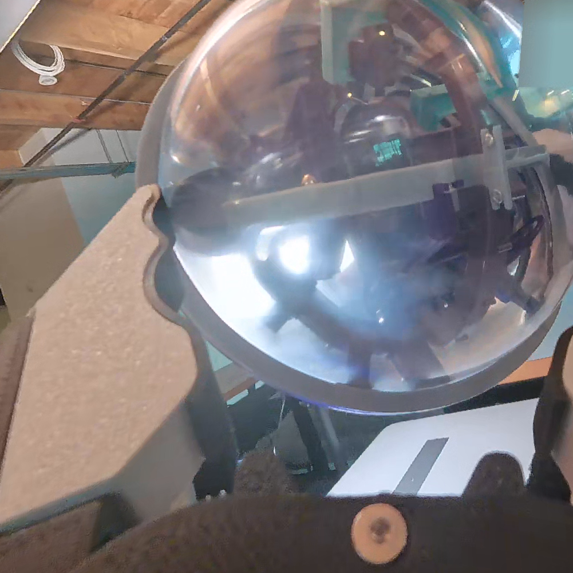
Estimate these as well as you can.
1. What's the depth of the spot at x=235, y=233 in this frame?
approx. 120 mm
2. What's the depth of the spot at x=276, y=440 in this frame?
approx. 3434 mm
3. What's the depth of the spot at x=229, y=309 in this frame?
approx. 133 mm
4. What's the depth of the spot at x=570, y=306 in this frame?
approx. 877 mm
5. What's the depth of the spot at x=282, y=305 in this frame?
approx. 126 mm
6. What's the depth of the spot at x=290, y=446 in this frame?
approx. 3274 mm
